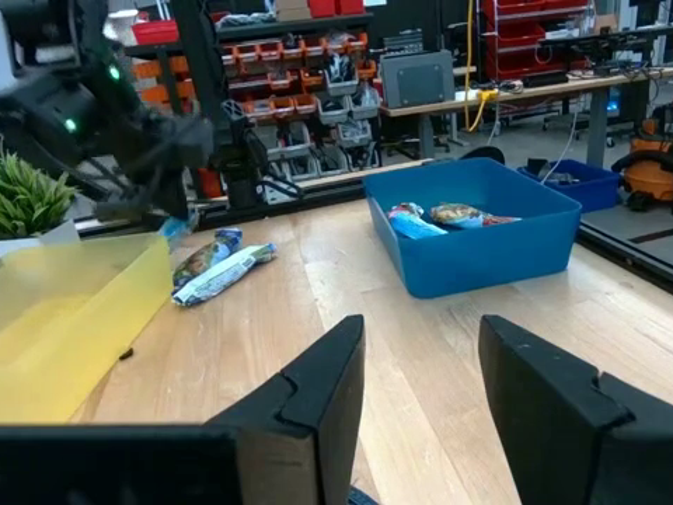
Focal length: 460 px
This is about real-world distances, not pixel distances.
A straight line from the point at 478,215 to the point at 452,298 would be 6.6 inches long.
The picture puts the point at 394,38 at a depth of 133.8 inches.
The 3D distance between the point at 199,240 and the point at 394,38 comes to 125.5 inches.
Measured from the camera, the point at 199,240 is 28.0 inches away.
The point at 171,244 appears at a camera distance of 27.2 inches.
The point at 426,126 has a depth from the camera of 94.0 inches.
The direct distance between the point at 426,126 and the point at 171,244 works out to 77.0 inches.
